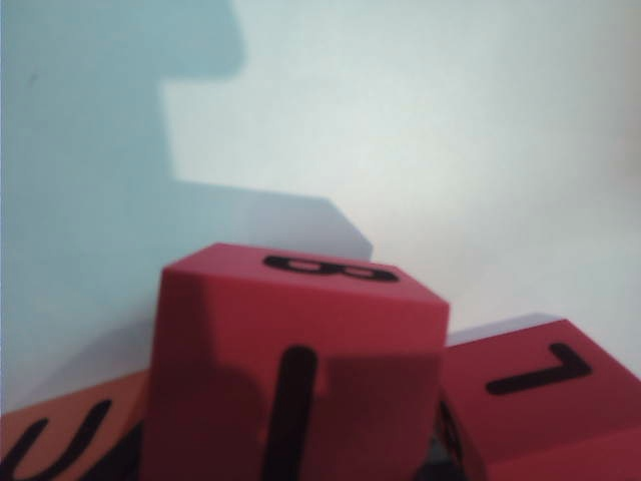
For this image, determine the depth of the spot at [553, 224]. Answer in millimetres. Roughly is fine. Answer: about 148 millimetres
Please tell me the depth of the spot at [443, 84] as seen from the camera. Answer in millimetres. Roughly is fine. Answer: about 132 millimetres
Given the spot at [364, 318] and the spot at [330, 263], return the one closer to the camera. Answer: the spot at [364, 318]
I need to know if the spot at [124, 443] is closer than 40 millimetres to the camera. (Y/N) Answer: N
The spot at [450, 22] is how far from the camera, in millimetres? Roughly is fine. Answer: about 127 millimetres
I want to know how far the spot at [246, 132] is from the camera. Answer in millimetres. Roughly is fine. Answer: about 131 millimetres
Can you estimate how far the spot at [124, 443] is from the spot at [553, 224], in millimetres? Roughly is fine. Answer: about 135 millimetres
